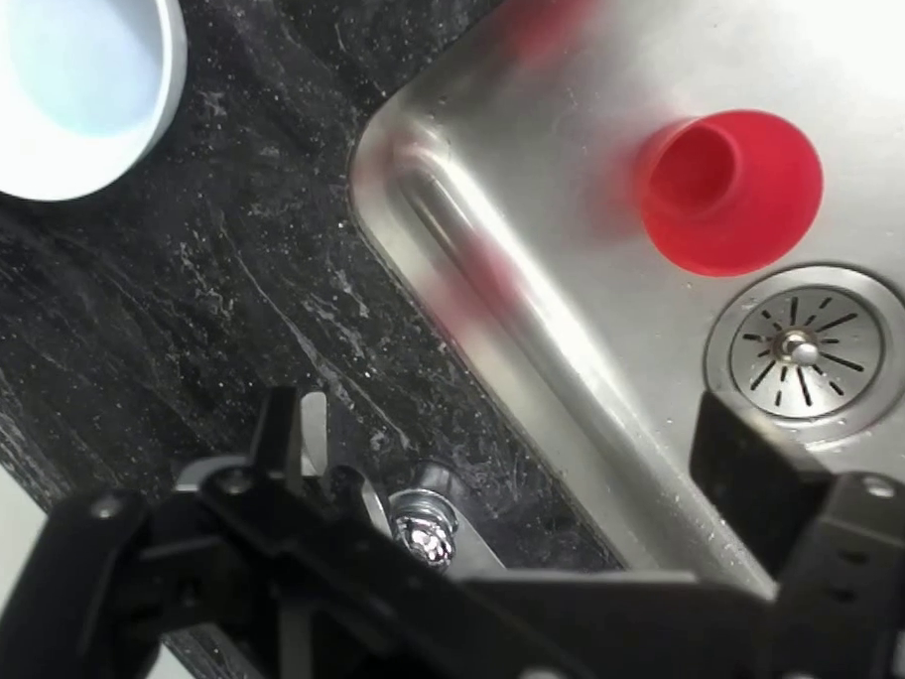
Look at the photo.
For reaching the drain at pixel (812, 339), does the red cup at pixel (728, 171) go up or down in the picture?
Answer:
Down
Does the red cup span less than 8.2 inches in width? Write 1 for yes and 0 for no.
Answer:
1
